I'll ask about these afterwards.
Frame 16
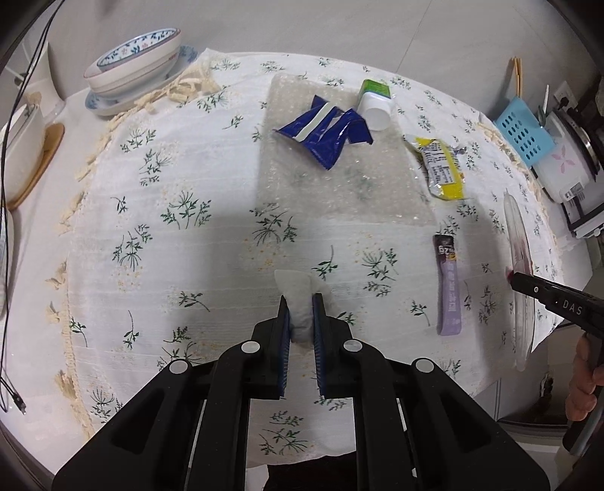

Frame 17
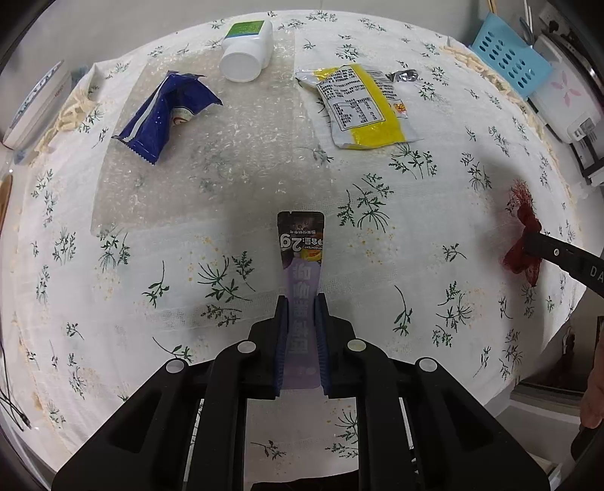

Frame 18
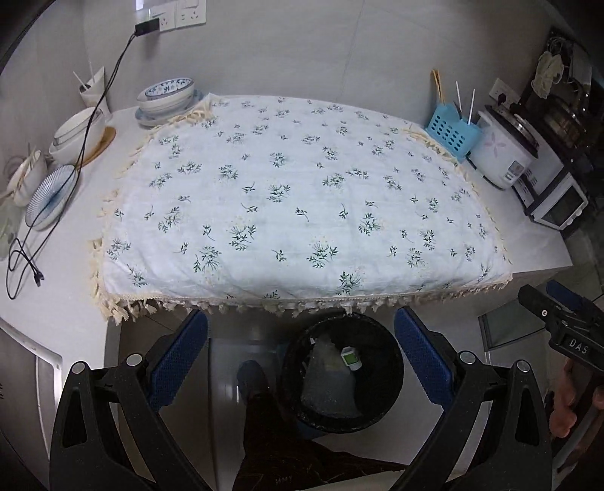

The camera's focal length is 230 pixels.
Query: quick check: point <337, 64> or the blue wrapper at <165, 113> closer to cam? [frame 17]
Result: blue wrapper at <165, 113>
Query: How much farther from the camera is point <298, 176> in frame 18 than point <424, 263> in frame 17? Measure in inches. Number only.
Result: 10.0
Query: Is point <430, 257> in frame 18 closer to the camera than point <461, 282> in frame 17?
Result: No.
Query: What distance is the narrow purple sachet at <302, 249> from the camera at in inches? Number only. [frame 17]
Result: 5.0
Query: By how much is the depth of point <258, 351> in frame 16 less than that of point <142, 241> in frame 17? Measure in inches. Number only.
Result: 2.3
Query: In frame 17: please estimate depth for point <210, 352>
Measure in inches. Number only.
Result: 4.9
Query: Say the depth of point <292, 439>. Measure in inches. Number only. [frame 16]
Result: 5.2
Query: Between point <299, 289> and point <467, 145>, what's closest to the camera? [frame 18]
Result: point <299, 289>
